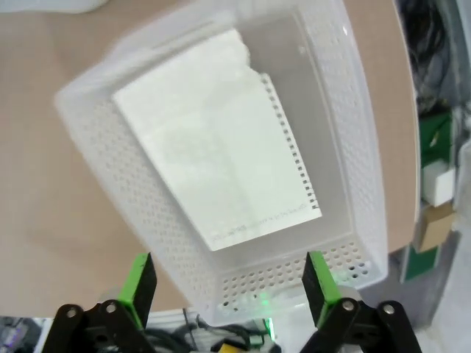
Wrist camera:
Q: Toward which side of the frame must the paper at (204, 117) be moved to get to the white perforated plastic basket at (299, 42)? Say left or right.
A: right
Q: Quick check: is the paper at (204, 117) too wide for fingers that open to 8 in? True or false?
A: False
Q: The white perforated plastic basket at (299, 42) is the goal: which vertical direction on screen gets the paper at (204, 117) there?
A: up
